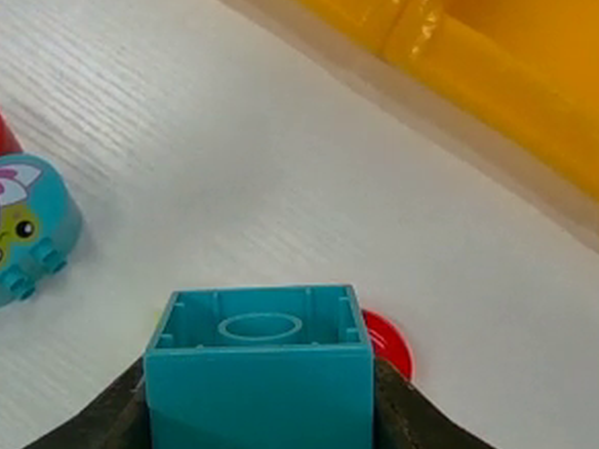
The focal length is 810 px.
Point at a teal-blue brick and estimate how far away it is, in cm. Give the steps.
Location: (257, 374)
Opposite edges: (147, 383), (372, 377)
Apparent size = √((372 - 147)² + (383 - 377)²) = 225 px
Physical size ≈ 3.3 cm
Distance from the camera = focal length · physical size / apparent size = 810 · 3.3 / 225 = 11.9 cm
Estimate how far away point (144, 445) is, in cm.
11.5
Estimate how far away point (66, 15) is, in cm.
36.2
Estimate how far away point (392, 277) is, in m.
0.334
